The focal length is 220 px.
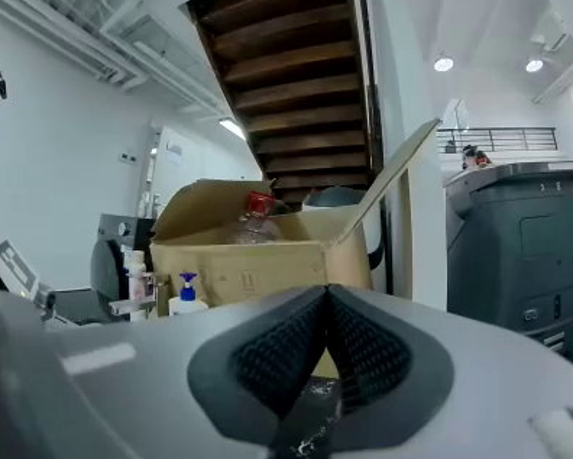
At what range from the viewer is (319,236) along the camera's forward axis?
0.925 metres

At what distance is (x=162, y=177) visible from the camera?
2644 mm

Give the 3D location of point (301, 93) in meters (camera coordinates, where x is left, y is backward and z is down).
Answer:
(-0.091, -1.574, -1.108)

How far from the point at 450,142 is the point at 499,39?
3003 mm

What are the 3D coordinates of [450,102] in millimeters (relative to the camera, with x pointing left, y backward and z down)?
(-4344, -4129, -3299)

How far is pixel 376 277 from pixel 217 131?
3.336m

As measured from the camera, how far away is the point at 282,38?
1262 mm

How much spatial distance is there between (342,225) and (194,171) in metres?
2.840

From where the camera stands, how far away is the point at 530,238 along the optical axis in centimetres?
42.8

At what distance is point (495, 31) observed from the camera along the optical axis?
213.3 cm

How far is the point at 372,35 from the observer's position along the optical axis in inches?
49.99

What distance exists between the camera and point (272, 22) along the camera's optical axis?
1.187 meters

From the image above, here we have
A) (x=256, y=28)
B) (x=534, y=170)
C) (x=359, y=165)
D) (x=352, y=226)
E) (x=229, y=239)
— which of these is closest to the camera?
(x=352, y=226)

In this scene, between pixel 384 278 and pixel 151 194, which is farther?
pixel 151 194

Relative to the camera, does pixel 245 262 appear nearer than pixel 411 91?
Yes

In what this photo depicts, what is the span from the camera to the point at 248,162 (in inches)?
165.87

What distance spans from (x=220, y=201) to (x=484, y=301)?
3.055 feet

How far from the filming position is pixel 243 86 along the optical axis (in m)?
1.728

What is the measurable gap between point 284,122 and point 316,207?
1054 mm

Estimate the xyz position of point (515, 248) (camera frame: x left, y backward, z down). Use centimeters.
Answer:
(-67.7, -45.3, 9.8)

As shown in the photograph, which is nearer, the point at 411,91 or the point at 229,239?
the point at 411,91

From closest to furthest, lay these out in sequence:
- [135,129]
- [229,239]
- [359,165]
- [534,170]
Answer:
[534,170], [229,239], [359,165], [135,129]

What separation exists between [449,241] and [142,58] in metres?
2.759
